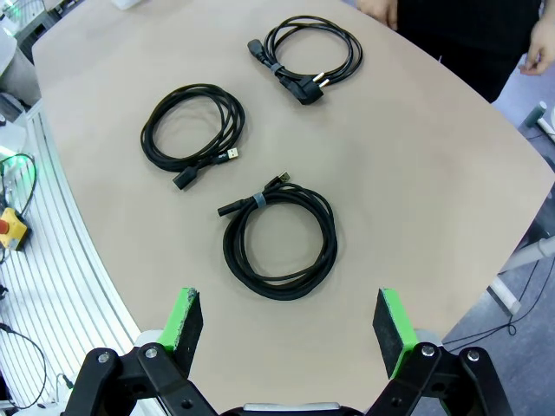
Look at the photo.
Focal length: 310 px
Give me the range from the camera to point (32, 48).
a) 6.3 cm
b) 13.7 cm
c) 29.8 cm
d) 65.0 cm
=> d)
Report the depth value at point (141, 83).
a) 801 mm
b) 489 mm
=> b)
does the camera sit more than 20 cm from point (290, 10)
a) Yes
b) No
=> a)
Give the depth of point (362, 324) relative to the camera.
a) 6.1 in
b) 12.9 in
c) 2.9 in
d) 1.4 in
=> b)
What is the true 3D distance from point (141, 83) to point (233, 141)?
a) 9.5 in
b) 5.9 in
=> a)
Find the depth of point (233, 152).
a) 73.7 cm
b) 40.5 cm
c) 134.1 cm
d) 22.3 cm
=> b)
